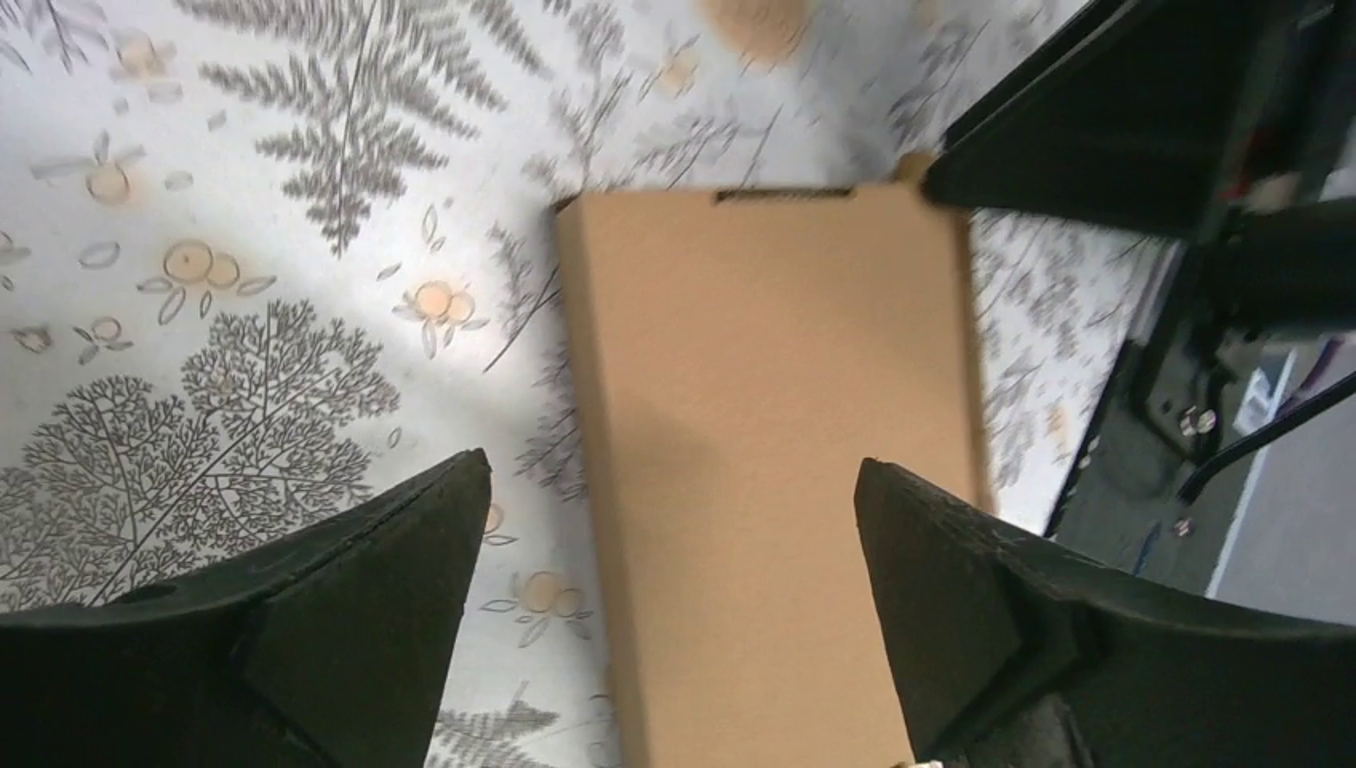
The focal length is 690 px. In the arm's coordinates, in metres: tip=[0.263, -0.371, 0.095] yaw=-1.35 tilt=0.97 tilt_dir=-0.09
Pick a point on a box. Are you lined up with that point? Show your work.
Box: pixel (769, 434)
Where the gripper would land if it went straight down: (606, 463)
Error right in the image ≈ 0.050 m
Error up in the image ≈ 0.007 m
Image right, in the arm's axes = (cos(yaw), sin(yaw)) = (cos(-1.35), sin(-1.35)) = (0.219, -0.976)
Image up, in the arm's axes = (-sin(yaw), cos(yaw)) = (0.976, 0.219)
Move = error right × image right + error up × image up = 0.050 × (0.219, -0.976) + 0.007 × (0.976, 0.219) = (0.018, -0.047) m
New position = tip + move = (0.263, -0.371) + (0.018, -0.047) = (0.281, -0.418) m
Distance to move = √(0.018² + (-0.047)²) = 0.050 m
Lined up (within 0.02 m)? 0.050 ≥ 0.02, so no
